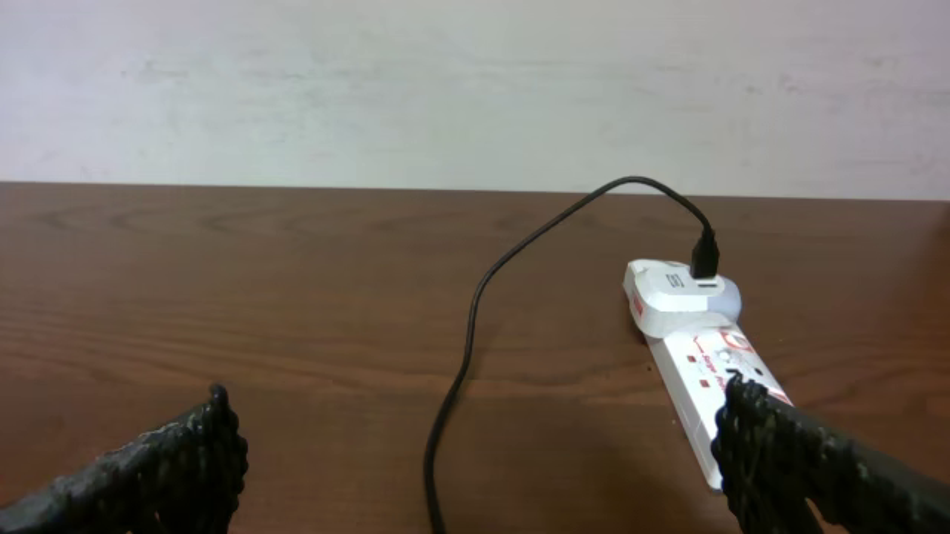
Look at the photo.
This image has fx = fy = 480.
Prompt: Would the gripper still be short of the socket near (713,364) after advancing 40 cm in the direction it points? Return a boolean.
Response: False

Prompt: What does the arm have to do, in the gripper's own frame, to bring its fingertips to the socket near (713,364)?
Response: 15.0 cm to the right; 10.9 cm down; 17.6 cm forward.

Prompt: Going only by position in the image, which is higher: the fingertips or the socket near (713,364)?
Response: The socket near (713,364).

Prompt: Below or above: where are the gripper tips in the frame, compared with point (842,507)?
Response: Above.

